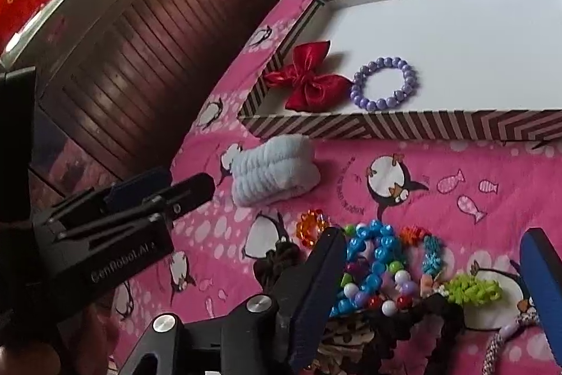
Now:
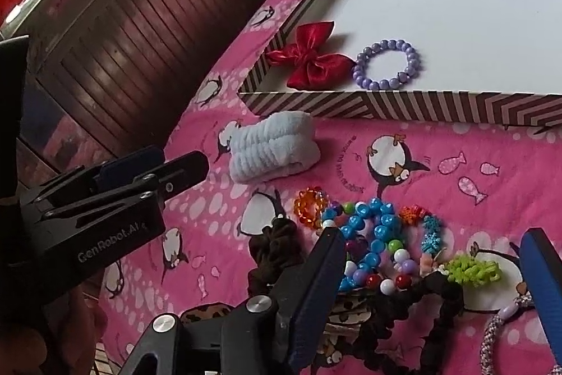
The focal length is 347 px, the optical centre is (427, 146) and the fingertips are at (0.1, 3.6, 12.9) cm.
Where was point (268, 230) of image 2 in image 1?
[272, 253]
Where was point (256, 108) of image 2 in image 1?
[256, 131]
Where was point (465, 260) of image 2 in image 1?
[466, 280]
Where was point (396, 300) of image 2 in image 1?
[398, 320]
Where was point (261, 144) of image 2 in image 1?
[262, 168]
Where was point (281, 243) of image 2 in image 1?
[285, 267]
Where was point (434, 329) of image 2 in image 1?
[436, 348]
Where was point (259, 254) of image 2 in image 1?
[264, 278]
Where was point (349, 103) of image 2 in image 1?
[346, 125]
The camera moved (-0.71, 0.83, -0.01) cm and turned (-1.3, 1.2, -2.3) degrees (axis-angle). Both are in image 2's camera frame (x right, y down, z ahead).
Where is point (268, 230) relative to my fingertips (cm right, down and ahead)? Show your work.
Same point in image 1: (272, 253)
Lens distortion: too large to triangulate
Estimated depth ≈ 23.5 cm
Right of the camera ≈ -11.9 cm
Down from the camera ≈ 6.3 cm
Offset = (right, down, depth) - fingertips = (-11.9, 6.3, 23.5) - (0.1, 3.6, 12.9) = (-12.0, 2.7, 10.6) cm
Between the fingers? no
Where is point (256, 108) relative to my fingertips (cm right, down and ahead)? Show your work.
Same point in image 1: (256, 131)
Lens distortion: too large to triangulate
Estimated depth ≈ 31.6 cm
Right of the camera ≈ -17.2 cm
Down from the camera ≈ -3.8 cm
Offset = (right, down, depth) - fingertips = (-17.2, -3.8, 31.6) - (0.1, 3.6, 12.9) = (-17.3, -7.4, 18.7) cm
Between the fingers? no
